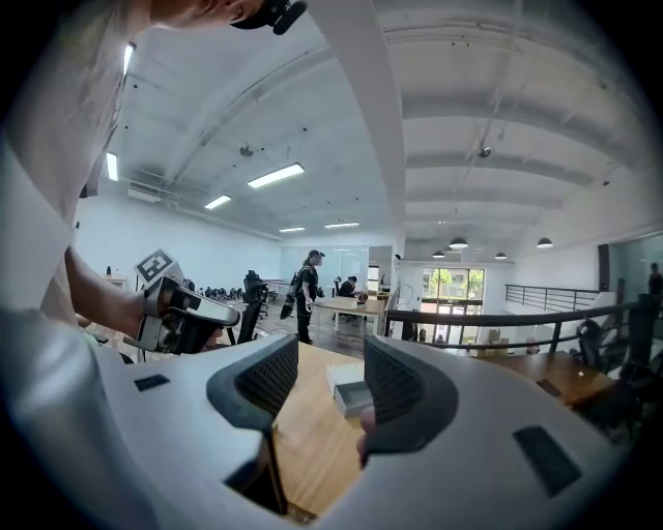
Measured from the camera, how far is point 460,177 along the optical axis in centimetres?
273.2

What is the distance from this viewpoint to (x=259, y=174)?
11.397 feet

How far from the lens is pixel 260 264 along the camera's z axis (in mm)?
6010

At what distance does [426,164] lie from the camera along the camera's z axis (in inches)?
102.12

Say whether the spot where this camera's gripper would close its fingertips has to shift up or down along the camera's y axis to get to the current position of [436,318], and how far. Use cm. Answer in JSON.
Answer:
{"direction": "down", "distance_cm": 35.7}

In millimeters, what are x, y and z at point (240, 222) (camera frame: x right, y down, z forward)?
(-3362, -1450, 5164)

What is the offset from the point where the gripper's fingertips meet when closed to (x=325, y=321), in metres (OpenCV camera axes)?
(-0.154, 1.419, 3.565)

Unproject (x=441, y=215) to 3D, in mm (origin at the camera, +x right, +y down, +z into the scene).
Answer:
(3535, -1477, 4333)

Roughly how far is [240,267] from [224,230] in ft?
5.00

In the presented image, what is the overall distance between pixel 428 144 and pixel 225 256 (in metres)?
6.60

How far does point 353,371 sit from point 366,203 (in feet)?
16.33

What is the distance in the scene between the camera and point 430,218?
4.55 metres

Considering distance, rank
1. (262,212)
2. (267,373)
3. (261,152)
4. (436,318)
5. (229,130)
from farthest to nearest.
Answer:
1. (262,212)
2. (261,152)
3. (229,130)
4. (436,318)
5. (267,373)

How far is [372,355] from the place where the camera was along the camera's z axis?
0.288 ft

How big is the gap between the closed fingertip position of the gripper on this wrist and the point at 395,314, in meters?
1.13

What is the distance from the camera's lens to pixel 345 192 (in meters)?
4.30

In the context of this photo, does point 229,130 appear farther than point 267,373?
Yes

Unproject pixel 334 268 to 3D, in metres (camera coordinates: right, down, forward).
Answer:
(0.063, 0.266, 5.746)

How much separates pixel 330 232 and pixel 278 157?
346.4 centimetres

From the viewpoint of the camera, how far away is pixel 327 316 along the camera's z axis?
4.10 metres

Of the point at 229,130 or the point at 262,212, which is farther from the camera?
the point at 262,212

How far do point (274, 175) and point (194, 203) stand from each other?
12.138 ft

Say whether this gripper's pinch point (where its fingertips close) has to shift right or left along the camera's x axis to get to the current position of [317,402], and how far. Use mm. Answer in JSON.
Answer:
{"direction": "left", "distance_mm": 52}

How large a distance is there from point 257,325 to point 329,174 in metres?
3.88

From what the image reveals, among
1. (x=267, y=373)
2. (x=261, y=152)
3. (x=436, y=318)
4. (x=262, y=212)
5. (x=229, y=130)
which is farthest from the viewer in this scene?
(x=262, y=212)

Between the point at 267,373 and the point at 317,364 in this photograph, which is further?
the point at 317,364

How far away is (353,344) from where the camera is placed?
99.79 inches
